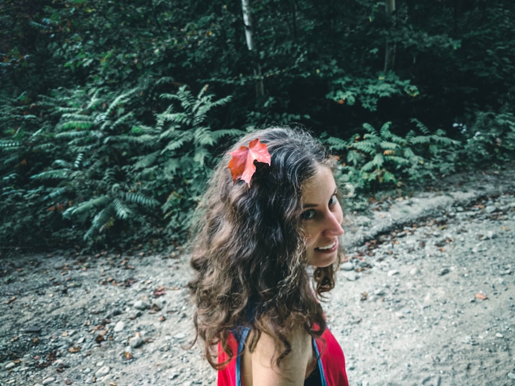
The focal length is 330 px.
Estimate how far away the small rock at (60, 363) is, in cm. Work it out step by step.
Edge pixels: (52, 364), (68, 365)
Actual size ≈ 14.6 cm
Size in the image = sqrt((68 - 52)^2 + (365 - 364)^2) = 16 px
Depth = focal length * actual size / size in the image = 330 * 14.6 / 16 = 301.1 cm
